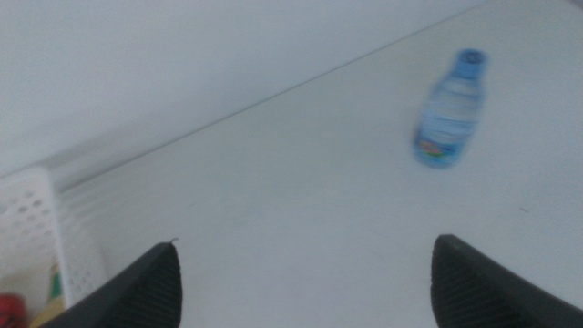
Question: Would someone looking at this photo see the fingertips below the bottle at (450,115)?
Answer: yes

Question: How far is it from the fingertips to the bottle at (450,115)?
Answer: 37.5 centimetres

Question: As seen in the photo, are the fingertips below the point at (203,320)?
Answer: no

